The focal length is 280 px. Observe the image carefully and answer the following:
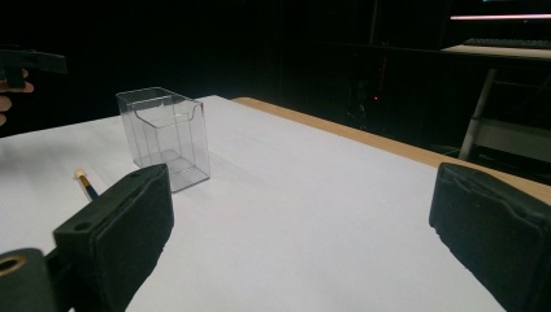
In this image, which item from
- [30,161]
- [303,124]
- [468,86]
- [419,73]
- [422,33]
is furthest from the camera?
[468,86]

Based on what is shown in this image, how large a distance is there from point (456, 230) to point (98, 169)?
436mm

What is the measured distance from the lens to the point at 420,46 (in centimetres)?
141.6

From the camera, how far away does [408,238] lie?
0.276 m

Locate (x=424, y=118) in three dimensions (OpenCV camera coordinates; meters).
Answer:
(0.873, -0.217, 1.646)

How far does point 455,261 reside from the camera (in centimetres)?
24.9

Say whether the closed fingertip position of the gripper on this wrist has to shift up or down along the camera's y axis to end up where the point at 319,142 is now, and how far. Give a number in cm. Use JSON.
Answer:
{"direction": "up", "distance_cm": 3.0}

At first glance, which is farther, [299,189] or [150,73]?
[150,73]

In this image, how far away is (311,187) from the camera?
356mm

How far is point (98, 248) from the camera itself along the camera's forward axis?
5.3 centimetres

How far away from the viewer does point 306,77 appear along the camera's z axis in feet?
5.251

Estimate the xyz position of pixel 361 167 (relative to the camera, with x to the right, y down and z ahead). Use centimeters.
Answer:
(12.5, 1.6, 40.6)

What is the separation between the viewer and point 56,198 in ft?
1.088

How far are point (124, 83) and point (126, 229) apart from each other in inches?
40.48

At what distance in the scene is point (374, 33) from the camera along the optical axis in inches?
73.87

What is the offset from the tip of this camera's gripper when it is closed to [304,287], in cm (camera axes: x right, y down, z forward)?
(1.5, 9.9, 11.3)

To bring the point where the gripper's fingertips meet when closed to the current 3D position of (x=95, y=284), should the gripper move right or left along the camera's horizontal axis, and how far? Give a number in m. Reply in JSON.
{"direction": "left", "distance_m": 0.044}

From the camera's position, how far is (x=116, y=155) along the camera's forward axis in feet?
1.425

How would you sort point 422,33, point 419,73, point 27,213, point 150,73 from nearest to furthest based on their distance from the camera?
1. point 27,213
2. point 150,73
3. point 422,33
4. point 419,73

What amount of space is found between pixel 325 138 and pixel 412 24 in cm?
127.4

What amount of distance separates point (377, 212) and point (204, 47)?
1062 mm

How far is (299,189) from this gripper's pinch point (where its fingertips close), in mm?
245

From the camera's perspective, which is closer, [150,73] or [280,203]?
[280,203]

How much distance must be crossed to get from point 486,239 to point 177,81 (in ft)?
3.828

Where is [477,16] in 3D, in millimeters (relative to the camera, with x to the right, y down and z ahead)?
(1019, -703, 1410)

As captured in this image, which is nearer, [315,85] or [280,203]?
[280,203]

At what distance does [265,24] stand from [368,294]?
1.394m
